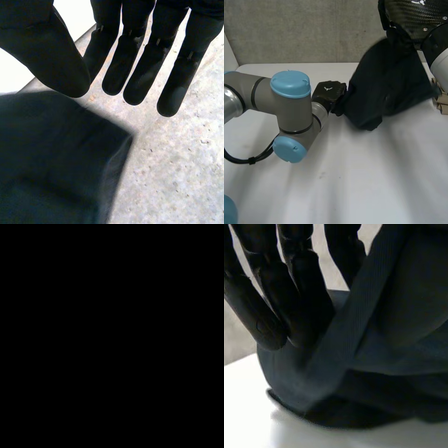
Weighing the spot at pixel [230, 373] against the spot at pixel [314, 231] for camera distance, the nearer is the spot at pixel [230, 373].
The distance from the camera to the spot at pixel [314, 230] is 64.6 cm.
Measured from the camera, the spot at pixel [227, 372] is 50.7 cm away.
